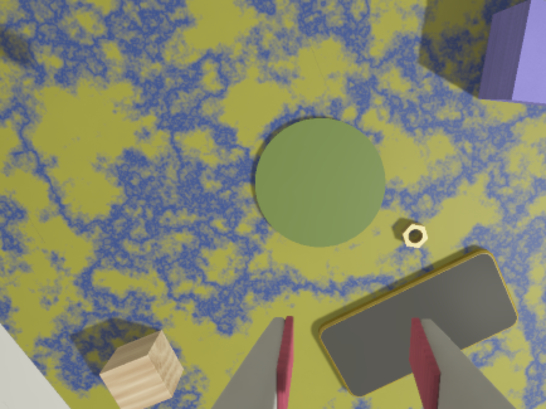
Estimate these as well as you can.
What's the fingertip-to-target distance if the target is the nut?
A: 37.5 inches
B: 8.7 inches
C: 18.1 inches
B
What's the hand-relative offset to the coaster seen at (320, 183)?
Left 0.5 inches, up 0.2 inches, forward 8.1 inches
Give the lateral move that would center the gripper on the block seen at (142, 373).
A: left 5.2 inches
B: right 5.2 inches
A
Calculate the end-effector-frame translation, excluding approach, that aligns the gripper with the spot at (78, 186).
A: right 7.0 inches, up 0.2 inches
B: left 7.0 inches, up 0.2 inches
B
